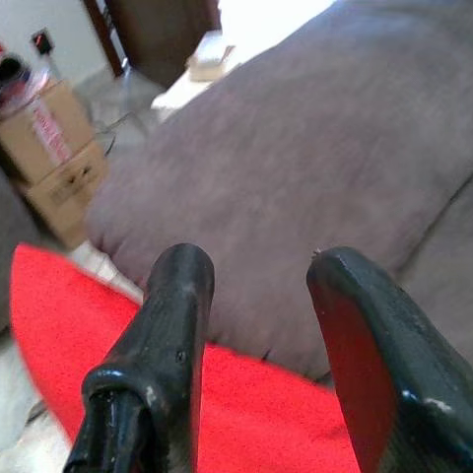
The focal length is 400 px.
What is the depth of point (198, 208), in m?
0.306
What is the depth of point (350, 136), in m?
0.332
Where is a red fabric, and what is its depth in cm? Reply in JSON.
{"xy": [267, 421], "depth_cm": 22.4}
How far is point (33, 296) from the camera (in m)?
0.349
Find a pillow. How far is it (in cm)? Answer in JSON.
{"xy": [343, 137], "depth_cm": 33.0}
